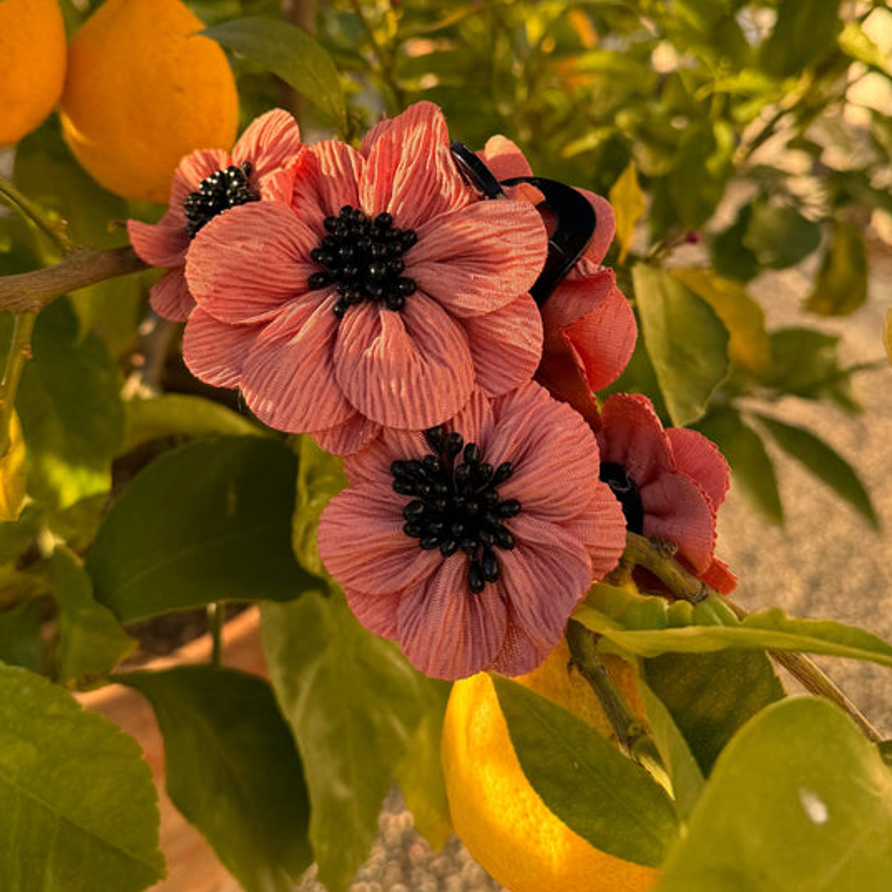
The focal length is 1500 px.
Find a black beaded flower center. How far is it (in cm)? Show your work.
Position in the image: (457, 504)
Edge pixels: (426, 432), (499, 578)
Span in the image = sqrt((499 - 426)**2 + (578 - 432)**2) = 163 px
True span ~ 3.8 cm
Depth = focal length * true span / span in the image = 1500 * 3.8 / 163 = 35.0 cm
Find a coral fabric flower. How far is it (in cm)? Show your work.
Position in the image: (367, 291)
Edge pixels: (185, 347), (544, 235)
Span in the image = sqrt((544 - 185)**2 + (347 - 235)**2) = 376 px
True span ~ 9.3 cm
Depth = focal length * true span / span in the image = 1500 * 9.3 / 376 = 37.1 cm
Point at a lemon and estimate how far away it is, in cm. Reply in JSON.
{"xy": [519, 806], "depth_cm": 38.5}
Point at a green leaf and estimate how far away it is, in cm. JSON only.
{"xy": [751, 630], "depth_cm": 29.4}
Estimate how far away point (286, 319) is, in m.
0.369
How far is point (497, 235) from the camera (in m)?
0.365
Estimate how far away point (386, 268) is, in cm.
37.5
